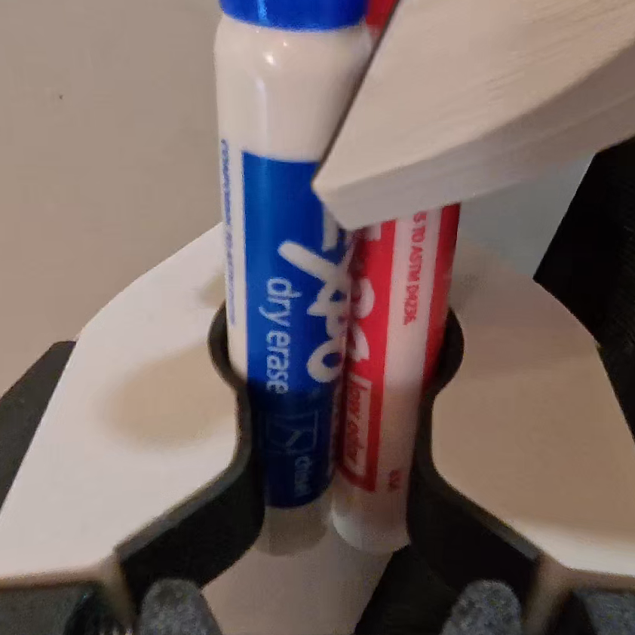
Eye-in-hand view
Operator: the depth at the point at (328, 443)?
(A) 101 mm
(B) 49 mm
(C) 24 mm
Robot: A
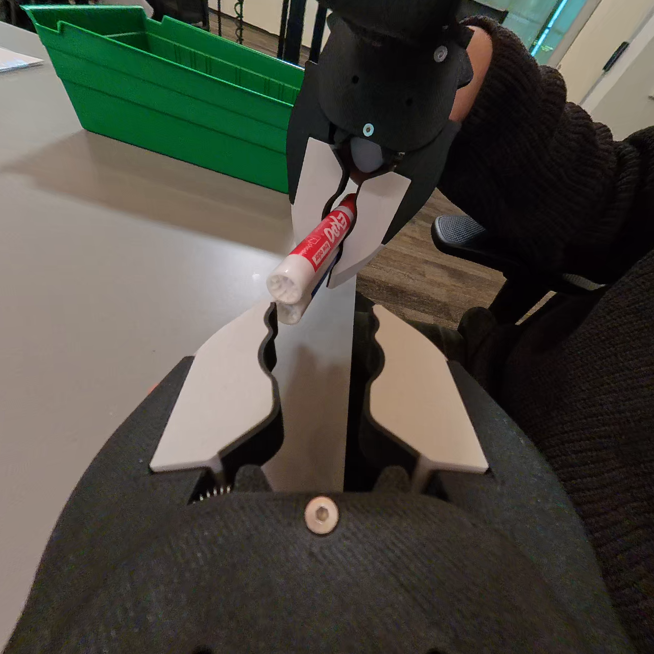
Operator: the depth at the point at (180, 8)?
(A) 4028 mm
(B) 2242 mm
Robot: B
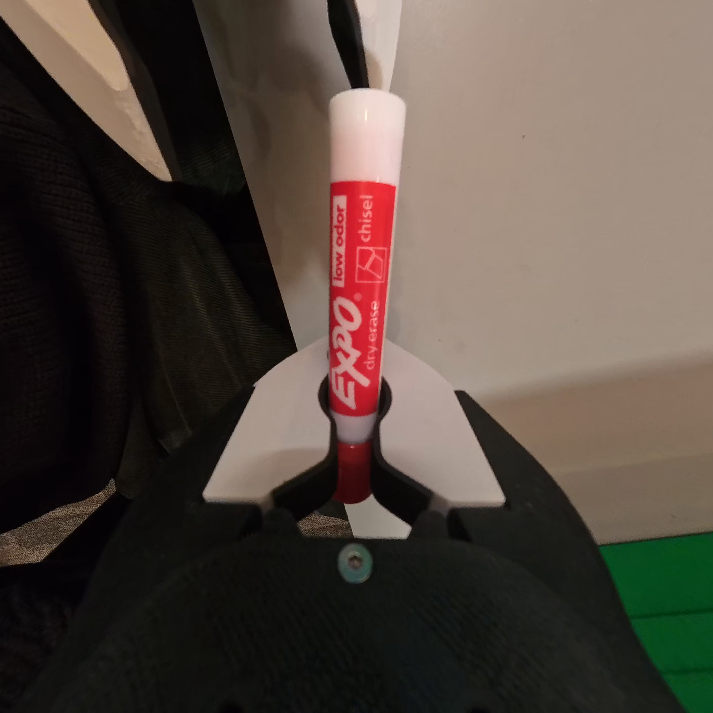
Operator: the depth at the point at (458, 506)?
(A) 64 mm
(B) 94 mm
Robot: A
